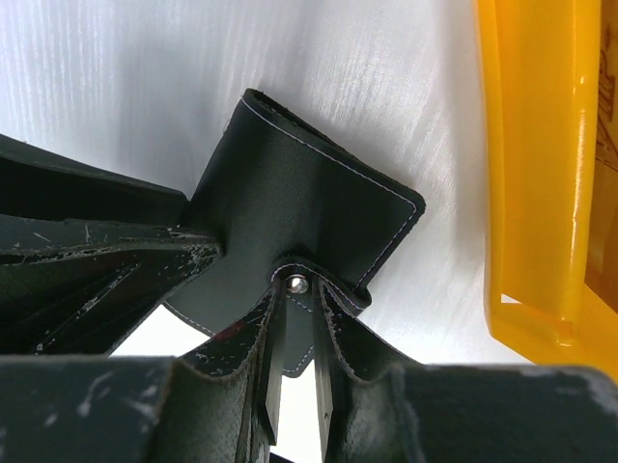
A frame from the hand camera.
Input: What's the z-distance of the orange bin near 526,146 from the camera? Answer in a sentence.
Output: I'd estimate 3.8 in.
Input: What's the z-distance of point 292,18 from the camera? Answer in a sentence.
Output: I'd estimate 5.2 in.
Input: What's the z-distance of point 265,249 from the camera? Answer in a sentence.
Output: I'd estimate 6.1 in.
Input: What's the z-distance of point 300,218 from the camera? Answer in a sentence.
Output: I'd estimate 5.7 in.
